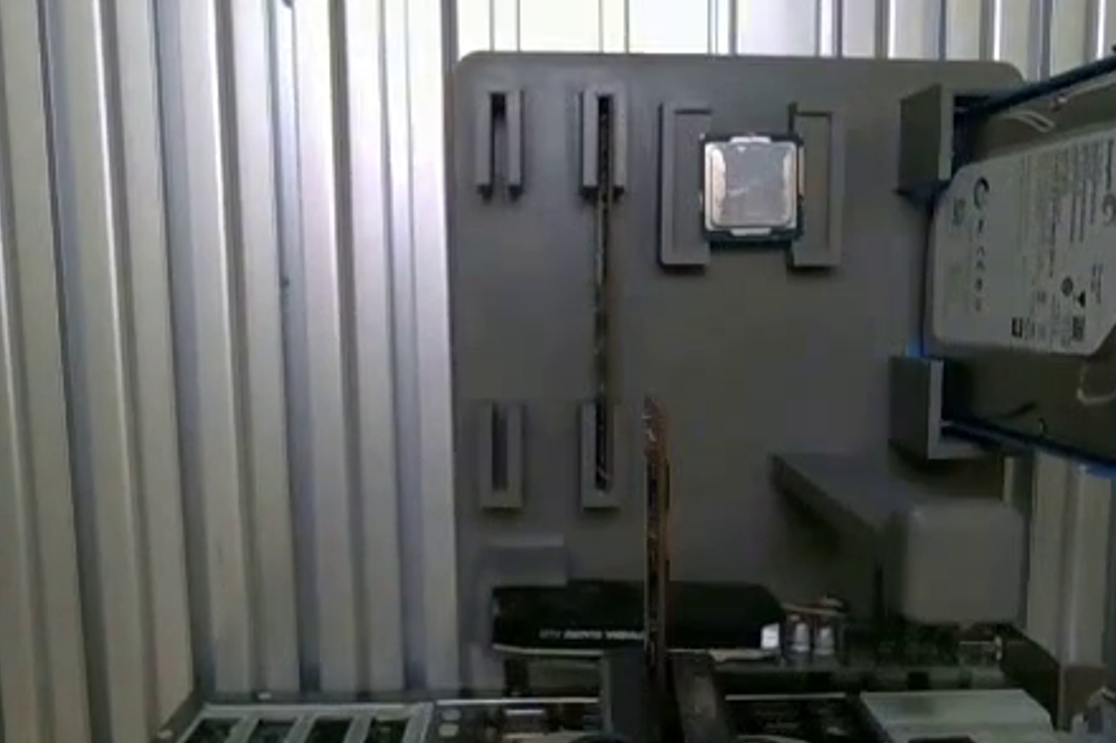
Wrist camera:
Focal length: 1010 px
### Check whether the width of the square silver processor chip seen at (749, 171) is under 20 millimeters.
no

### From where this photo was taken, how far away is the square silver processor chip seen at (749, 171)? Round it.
34 centimeters

